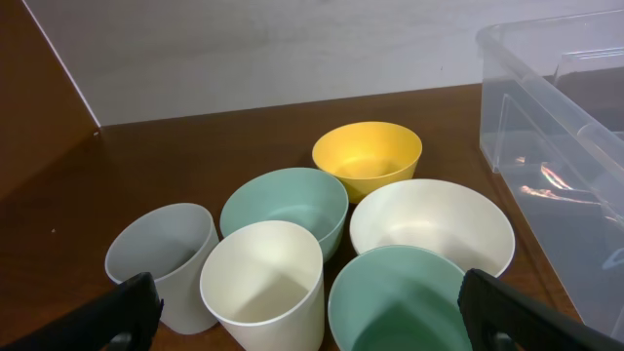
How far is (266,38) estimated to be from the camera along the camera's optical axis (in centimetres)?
54.5

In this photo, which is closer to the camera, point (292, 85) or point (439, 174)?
point (439, 174)

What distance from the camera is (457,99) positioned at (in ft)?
1.698

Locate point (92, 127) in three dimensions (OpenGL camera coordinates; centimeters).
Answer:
(-46.4, 10.3, -65.9)

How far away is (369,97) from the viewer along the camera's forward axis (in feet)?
1.895

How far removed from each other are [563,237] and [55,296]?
0.445 meters

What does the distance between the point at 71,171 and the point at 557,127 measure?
0.650 m

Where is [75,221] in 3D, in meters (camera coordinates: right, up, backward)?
(-0.309, -0.059, -0.407)

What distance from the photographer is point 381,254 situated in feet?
0.620

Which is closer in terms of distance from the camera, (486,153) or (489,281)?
(489,281)

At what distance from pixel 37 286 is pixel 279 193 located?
26.7 centimetres

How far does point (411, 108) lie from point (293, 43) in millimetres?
230

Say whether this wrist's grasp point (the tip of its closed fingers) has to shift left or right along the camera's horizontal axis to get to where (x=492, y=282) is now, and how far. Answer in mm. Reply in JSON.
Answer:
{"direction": "right", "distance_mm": 48}

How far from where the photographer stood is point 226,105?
0.625 m

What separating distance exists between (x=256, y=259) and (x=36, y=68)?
0.612m

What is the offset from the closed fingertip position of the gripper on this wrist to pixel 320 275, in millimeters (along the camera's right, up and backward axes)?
(5, -22, -83)

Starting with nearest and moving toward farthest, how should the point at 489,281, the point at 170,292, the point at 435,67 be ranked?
1. the point at 489,281
2. the point at 170,292
3. the point at 435,67

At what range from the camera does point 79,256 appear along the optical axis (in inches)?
13.85

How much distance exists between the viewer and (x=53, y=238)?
386 mm

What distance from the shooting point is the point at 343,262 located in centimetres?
28.9

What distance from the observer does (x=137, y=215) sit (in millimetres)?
396

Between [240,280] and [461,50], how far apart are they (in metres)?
0.517

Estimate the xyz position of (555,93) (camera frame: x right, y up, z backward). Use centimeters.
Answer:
(14.7, 5.1, -19.1)

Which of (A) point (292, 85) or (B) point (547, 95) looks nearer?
(B) point (547, 95)

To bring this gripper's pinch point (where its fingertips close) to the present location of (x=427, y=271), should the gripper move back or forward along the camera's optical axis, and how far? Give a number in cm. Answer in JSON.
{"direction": "forward", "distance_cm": 9.4}

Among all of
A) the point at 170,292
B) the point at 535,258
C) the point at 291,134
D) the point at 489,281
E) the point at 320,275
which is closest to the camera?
the point at 489,281

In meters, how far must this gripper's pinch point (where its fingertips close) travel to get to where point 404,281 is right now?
0.124
